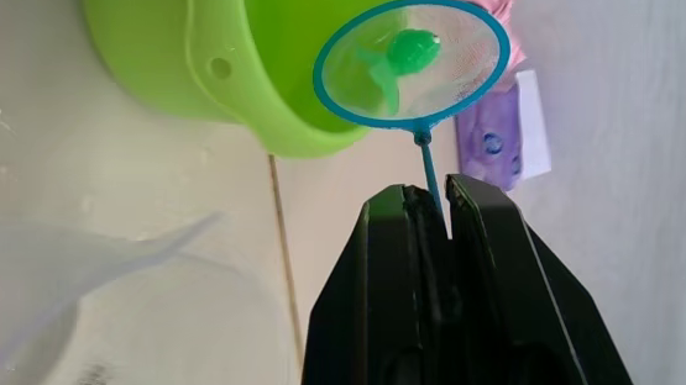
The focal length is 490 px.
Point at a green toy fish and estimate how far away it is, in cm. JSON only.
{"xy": [401, 51], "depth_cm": 18.2}
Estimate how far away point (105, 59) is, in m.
0.178
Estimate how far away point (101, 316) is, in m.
0.191
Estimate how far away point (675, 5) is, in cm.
57.9
